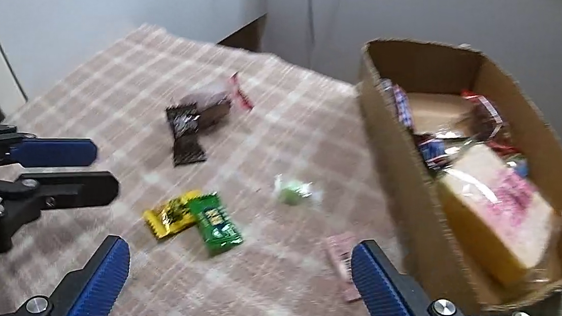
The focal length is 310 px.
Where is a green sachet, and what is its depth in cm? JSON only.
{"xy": [220, 235], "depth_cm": 20.8}
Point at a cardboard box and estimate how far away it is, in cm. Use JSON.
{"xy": [437, 263], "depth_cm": 14.4}
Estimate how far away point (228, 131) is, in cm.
28.6
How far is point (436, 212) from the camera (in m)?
0.142
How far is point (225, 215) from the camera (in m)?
0.221
